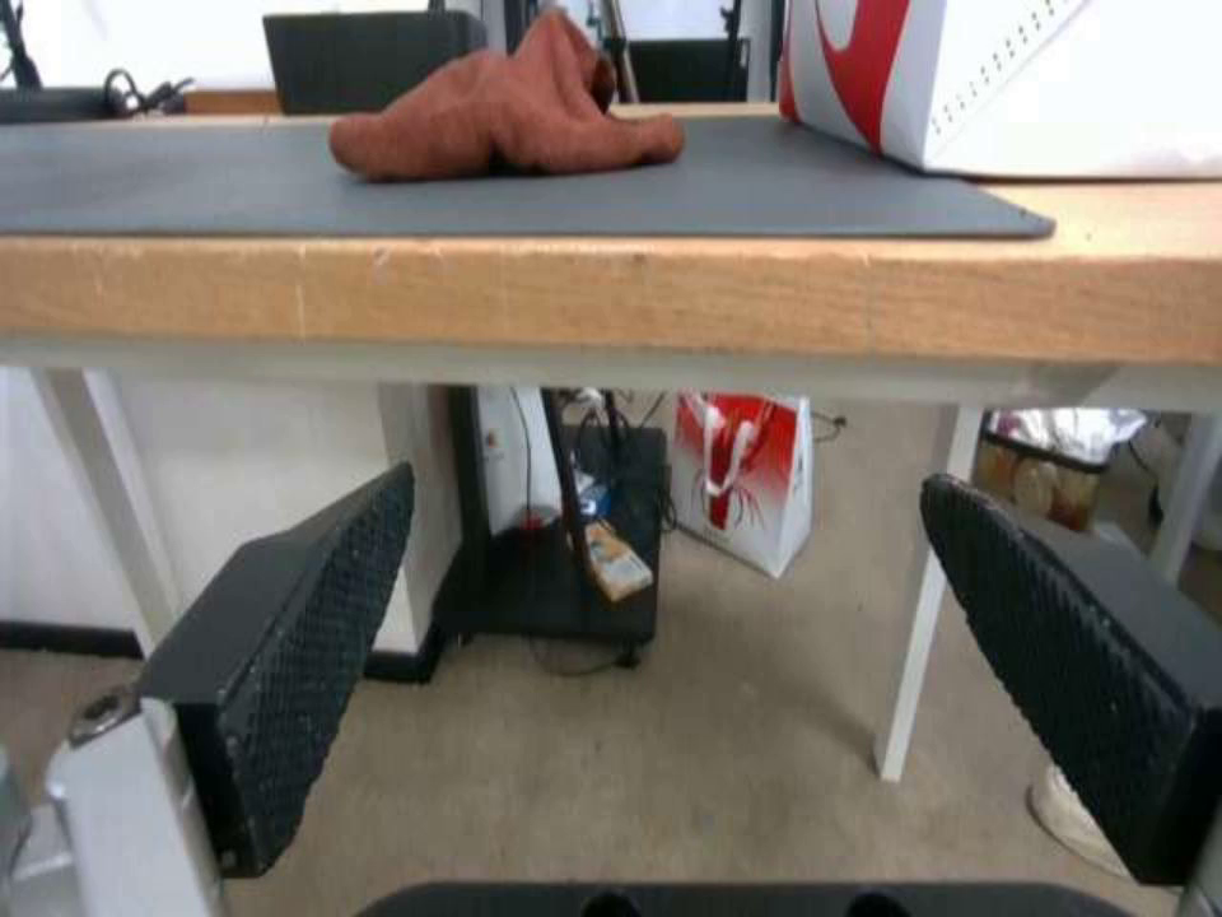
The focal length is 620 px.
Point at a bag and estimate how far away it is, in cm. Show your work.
Location: (740, 456)
Opposite edges: (671, 481), (812, 488)
Span in pixels = sqrt((812 - 671)^2 + (488 - 481)^2) = 141 px
True span: about 33.3 cm
Distance = focal length * true span / span in pixels = 620 * 33.3 / 141 = 146.4 cm
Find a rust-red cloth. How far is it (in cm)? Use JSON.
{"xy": [528, 110], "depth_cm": 25.9}
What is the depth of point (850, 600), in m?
1.33
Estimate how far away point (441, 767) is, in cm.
104.3
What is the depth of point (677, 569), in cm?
142.6
